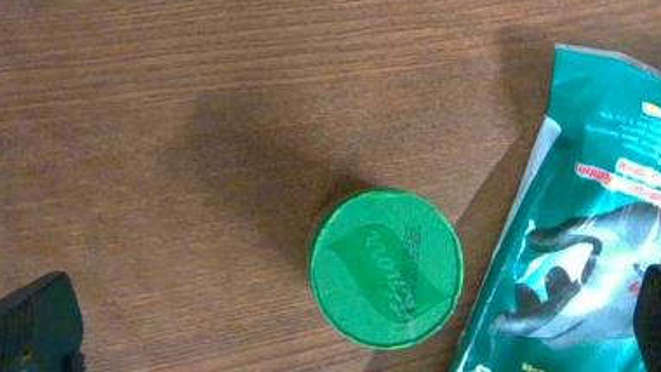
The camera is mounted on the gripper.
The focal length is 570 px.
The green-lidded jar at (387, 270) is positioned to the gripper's right.
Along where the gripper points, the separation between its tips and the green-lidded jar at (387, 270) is 0.12 m.
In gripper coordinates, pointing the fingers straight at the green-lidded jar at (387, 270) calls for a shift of 0.01 m to the right and 0.10 m down.
